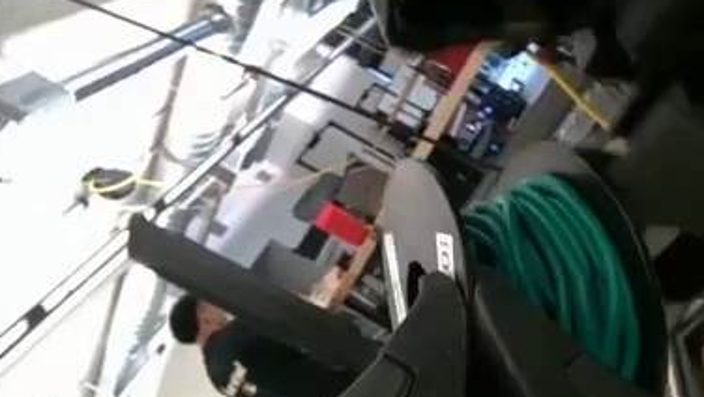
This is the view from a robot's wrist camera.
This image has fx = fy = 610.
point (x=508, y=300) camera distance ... 9.0 cm
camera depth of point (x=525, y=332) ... 7.8 cm
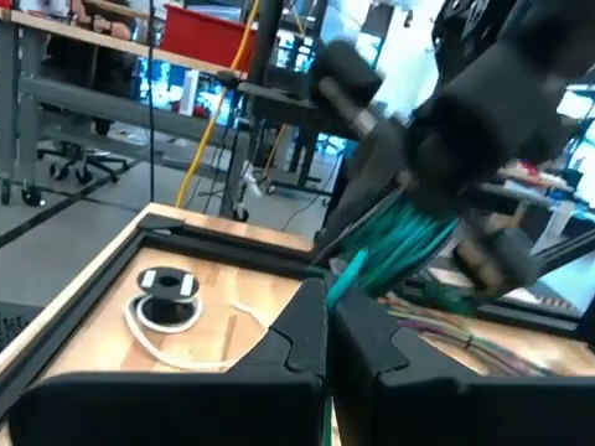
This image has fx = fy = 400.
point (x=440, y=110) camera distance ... 22.3 cm
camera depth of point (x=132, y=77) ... 244.4 cm
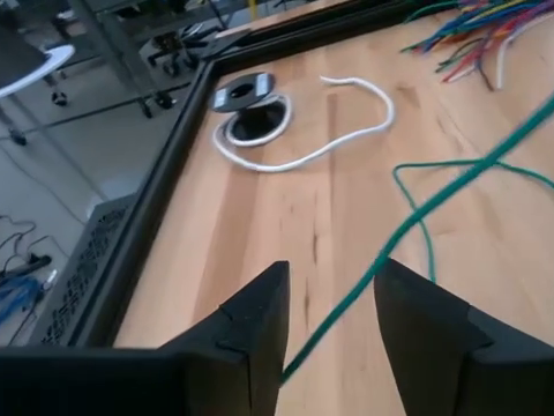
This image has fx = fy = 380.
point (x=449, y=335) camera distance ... 6.3 cm
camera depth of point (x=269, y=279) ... 8.9 cm
